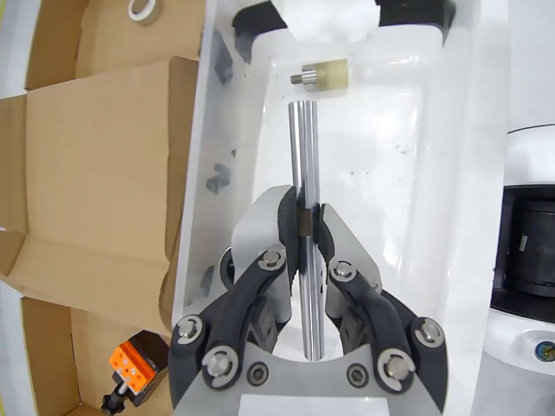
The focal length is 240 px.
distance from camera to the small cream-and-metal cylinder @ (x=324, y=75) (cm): 24
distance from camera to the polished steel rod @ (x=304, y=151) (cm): 13
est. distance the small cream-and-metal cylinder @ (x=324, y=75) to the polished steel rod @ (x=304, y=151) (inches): 6
